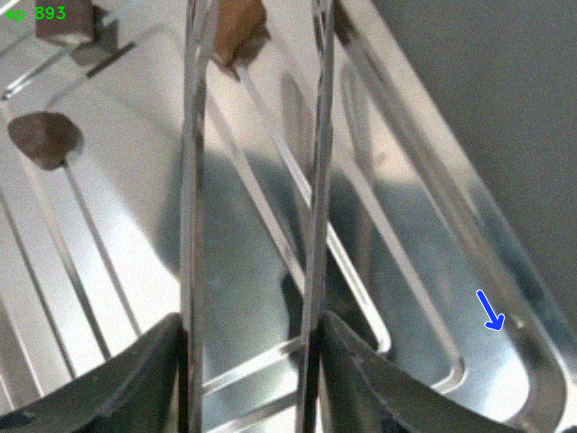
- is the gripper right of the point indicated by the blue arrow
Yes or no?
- No
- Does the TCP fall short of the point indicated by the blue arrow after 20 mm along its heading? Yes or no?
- Yes
